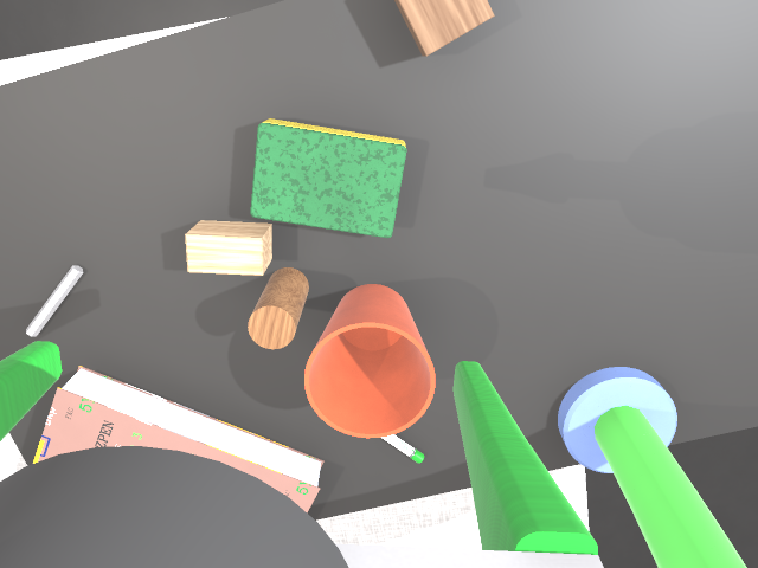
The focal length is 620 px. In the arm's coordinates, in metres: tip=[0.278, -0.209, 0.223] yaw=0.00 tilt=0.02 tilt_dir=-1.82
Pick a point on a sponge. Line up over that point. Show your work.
Sponge: at (327, 178)
Going straight down, the gripper lands at: (333, 181)
Offset right in the picture ≈ -0.004 m
Offset up in the picture ≈ 0.002 m
Picture right, in the arm's axes = (cos(yaw), sin(yaw)) = (cos(0.00), sin(0.00)) = (1.000, 0.000)
Picture up, in the arm's axes = (-sin(yaw), cos(yaw)) = (0.000, 1.000)
Move = offset right × picture right + offset up × picture up = -0.004 × (1.000, 0.000) + 0.002 × (0.000, 1.000) = (-0.004, 0.002) m
Goal = tip + move = (0.278, -0.209) + (-0.004, 0.002) = (0.274, -0.207) m
Distance to move = √((-0.004)² + 0.002²) = 0.004 m
Lined up to begin with (within 0.02 m)? 0.004 < 0.02, so yes
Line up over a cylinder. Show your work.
Cylinder: at (278, 309)
Going straight down, the gripper lands at: (333, 181)
Offset right in the picture ≈ -0.029 m
Offset up in the picture ≈ -0.075 m
Picture right, in the arm's axes = (cos(yaw), sin(yaw)) = (cos(0.00), sin(0.00)) = (1.000, 0.000)
Picture up, in the arm's axes = (-sin(yaw), cos(yaw)) = (0.000, 1.000)
Move = offset right × picture right + offset up × picture up = -0.029 × (1.000, 0.000) + (-0.075) × (0.000, 1.000) = (-0.029, -0.075) m
Goal = tip + move = (0.278, -0.209) + (-0.029, -0.075) = (0.249, -0.284) m
Distance to move = √((-0.029)² + (-0.075)²) = 0.080 m
Lined up to begin with (within 0.02 m)? 0.080 ≥ 0.02, so no
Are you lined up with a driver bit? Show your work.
Driver bit: at (55, 301)
Going straight down, the gripper lands at: (333, 181)
Offset right in the picture ≈ -0.210 m
Offset up in the picture ≈ -0.107 m
Picture right, in the arm's axes = (cos(yaw), sin(yaw)) = (cos(0.00), sin(0.00)) = (1.000, 0.000)
Picture up, in the arm's axes = (-sin(yaw), cos(yaw)) = (0.000, 1.000)
Move = offset right × picture right + offset up × picture up = -0.210 × (1.000, 0.000) + (-0.107) × (0.000, 1.000) = (-0.210, -0.107) m
Goal = tip + move = (0.278, -0.209) + (-0.210, -0.107) = (0.068, -0.316) m
Distance to move = √((-0.210)² + (-0.107)²) = 0.236 m
Lined up (within 0.02 m)? 0.236 ≥ 0.02, so no
